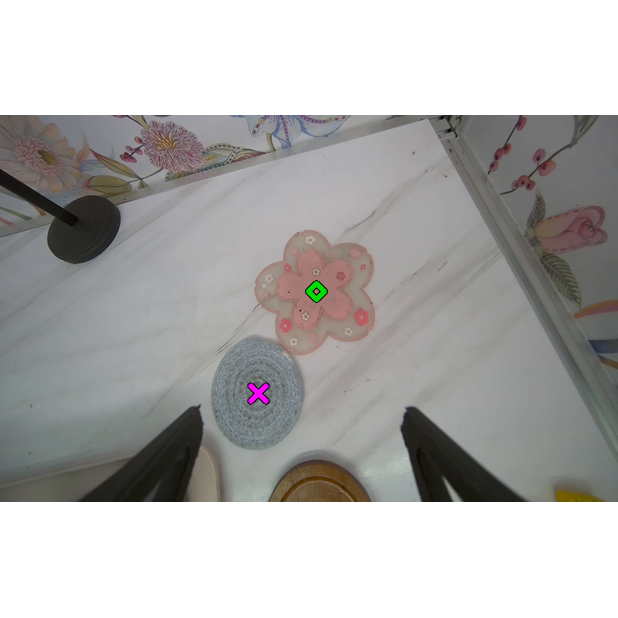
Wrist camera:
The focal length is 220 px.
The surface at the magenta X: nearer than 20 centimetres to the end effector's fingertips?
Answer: Yes.
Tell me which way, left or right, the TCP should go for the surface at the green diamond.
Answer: right
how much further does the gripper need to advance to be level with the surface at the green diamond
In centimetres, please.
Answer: 18.4
